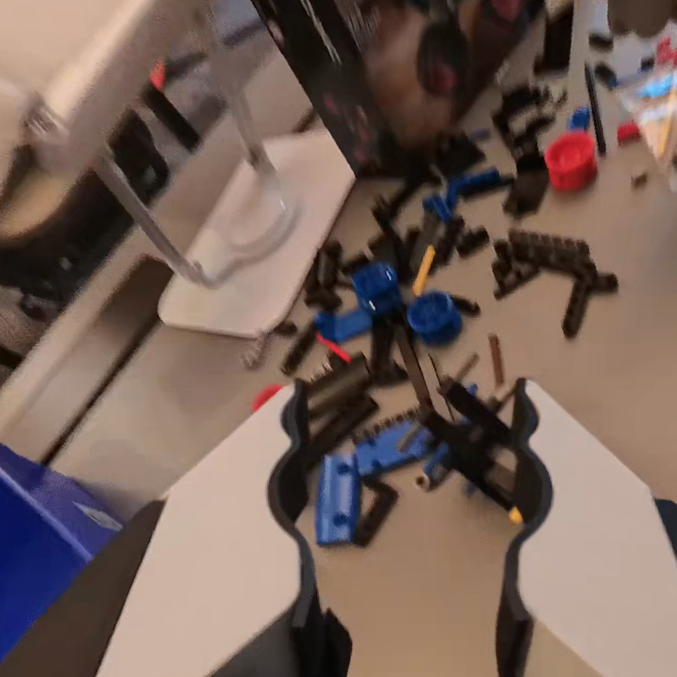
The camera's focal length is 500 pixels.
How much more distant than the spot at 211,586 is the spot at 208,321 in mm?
404 mm
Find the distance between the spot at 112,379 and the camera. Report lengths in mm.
528 mm
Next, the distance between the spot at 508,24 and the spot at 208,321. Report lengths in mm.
345 mm
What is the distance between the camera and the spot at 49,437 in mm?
518 mm
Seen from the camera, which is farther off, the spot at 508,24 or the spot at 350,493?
the spot at 508,24
